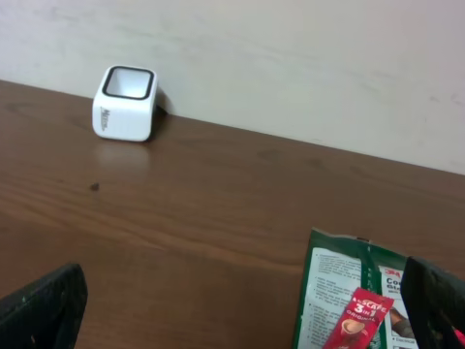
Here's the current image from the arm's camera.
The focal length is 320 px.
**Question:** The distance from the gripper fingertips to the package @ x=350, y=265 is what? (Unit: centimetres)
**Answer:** roughly 26.9 centimetres

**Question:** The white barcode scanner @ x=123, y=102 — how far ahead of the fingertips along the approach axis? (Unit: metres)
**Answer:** Approx. 0.398 metres.

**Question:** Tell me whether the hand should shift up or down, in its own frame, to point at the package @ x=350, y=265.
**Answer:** Move the gripper down.

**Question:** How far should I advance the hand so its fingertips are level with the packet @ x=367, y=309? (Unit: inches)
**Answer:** Around 5.2 inches forward.

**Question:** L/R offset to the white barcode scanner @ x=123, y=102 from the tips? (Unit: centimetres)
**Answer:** About 17.5 centimetres left, I think.

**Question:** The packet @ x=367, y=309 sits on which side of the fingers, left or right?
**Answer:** Right, no doubt.

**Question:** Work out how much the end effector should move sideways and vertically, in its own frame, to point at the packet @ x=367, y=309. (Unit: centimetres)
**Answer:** Move the gripper 11.5 centimetres right and 15.6 centimetres down.

